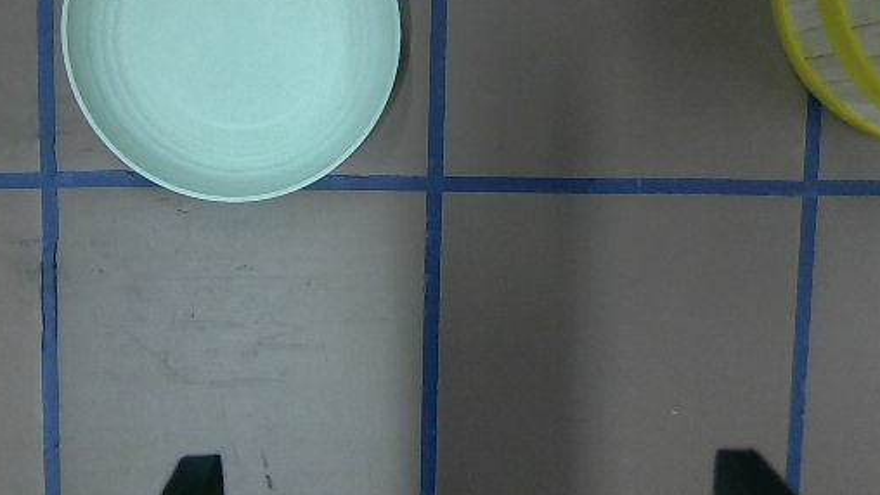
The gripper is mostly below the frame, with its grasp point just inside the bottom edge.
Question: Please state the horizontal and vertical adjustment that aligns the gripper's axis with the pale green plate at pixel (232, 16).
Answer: left 0.119 metres, up 0.123 metres

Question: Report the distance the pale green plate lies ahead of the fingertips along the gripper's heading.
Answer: approximately 0.349 metres

